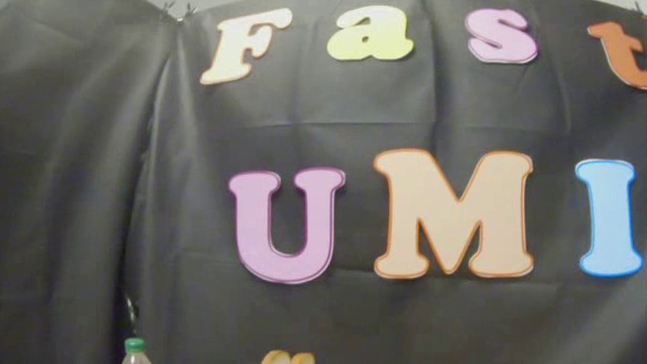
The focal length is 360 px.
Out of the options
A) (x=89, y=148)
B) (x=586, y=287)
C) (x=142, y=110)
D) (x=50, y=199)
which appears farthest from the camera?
(x=142, y=110)

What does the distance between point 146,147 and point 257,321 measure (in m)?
0.72

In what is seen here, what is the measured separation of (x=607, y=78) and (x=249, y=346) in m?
1.27

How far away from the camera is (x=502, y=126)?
0.78m

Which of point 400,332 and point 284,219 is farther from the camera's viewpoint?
point 284,219

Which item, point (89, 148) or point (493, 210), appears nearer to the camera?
point (493, 210)

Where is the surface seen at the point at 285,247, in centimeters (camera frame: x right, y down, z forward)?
(-8.9, 17.4, 83.8)

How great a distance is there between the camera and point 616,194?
641 mm

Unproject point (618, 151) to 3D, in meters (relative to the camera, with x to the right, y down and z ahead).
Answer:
(0.715, -0.136, 0.672)

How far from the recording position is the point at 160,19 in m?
1.24

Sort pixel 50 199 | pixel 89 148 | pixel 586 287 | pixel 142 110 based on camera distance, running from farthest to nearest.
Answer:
pixel 142 110 > pixel 89 148 > pixel 50 199 > pixel 586 287

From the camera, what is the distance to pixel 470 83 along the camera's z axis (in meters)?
0.84

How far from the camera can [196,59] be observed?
3.804ft

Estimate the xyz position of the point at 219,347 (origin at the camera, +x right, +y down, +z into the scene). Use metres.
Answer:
(-0.273, 0.473, 0.805)

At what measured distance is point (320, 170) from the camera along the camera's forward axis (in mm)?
870

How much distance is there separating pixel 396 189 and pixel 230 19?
0.96m

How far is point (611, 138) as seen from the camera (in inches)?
27.06

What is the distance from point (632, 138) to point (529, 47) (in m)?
0.40

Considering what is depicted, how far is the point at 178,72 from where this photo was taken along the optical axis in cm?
115.2

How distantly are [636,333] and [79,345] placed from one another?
1.44 metres

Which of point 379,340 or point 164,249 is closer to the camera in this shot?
point 379,340

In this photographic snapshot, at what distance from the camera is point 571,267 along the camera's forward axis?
2.073 ft

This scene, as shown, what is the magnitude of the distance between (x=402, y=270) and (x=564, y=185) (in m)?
0.44
